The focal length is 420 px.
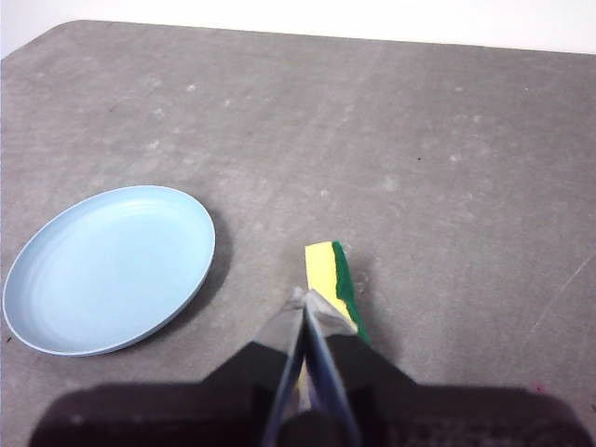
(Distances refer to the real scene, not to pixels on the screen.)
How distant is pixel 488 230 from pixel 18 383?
45.0 cm

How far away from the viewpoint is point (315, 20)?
72.6cm

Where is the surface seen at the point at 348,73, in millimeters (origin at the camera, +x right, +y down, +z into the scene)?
(66, -230, 646)

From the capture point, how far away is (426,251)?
40.8 centimetres

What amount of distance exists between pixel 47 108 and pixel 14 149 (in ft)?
0.328

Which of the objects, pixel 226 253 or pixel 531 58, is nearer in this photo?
pixel 226 253

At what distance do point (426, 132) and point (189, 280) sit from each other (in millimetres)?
338

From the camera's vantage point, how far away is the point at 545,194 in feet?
1.448

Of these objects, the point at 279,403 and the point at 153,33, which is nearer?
the point at 279,403

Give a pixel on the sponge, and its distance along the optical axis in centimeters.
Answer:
(331, 275), 32.4 centimeters

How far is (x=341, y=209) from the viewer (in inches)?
18.00

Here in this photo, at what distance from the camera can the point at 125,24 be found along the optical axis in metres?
0.859

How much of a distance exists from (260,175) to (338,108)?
16.2 centimetres

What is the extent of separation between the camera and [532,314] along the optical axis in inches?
13.96

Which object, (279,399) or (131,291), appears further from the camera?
(131,291)

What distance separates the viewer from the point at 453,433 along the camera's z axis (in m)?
0.053

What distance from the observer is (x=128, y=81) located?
2.271 ft

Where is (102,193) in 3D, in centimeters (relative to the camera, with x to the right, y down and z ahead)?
(-23.0, -3.3, 48.0)
